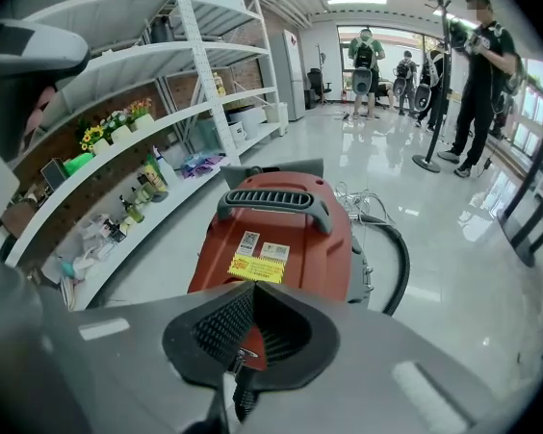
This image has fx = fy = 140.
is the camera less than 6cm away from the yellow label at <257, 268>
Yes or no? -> No.
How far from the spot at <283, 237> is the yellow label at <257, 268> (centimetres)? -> 4.5cm.
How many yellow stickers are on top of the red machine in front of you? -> One yellow sticker.
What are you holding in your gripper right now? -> I don't seem to be holding anything.
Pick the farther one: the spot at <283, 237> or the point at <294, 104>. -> The point at <294, 104>.
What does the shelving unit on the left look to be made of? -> The white shelving unit looks to be made of painted metal.
